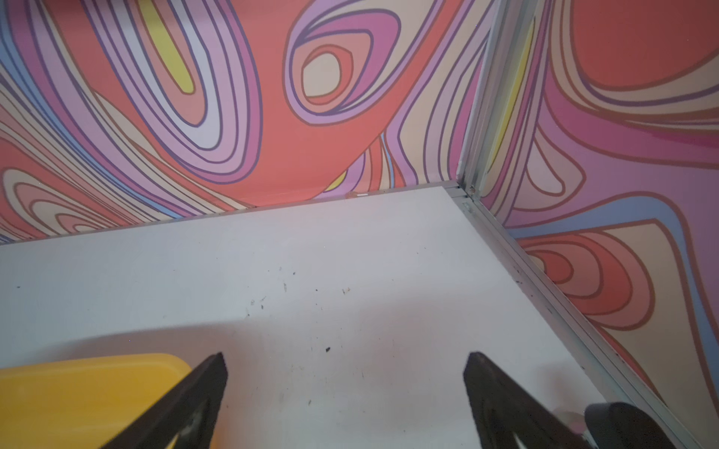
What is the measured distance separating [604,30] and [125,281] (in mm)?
608

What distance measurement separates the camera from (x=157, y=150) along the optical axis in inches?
15.35

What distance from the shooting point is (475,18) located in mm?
342

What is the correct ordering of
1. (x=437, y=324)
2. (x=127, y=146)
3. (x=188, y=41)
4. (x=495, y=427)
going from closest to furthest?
(x=495, y=427)
(x=437, y=324)
(x=188, y=41)
(x=127, y=146)

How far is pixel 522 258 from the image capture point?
1.177ft

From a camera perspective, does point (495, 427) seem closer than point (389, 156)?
Yes

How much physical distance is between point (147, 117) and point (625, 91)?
57.2cm

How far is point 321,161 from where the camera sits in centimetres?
42.8

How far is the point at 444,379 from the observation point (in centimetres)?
22.6

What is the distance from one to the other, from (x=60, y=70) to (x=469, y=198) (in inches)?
24.57

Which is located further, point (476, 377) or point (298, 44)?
point (298, 44)

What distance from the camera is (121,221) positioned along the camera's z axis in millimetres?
448

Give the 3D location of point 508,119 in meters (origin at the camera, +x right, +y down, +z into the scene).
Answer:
(0.245, -0.150, 0.383)

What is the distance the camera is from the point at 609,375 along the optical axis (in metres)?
0.235

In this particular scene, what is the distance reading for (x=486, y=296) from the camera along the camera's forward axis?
0.939 ft

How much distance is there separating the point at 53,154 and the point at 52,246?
5.20 inches

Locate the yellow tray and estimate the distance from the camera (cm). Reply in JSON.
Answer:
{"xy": [89, 393], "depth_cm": 20.3}

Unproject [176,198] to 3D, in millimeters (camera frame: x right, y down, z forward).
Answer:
(-299, -43, 438)
